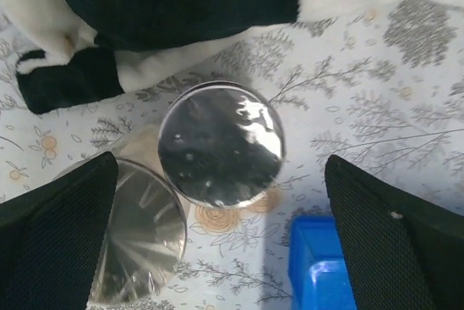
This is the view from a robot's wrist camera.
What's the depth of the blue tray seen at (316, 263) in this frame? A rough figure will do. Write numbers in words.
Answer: Twenty-four centimetres
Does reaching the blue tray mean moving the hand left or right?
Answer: Right
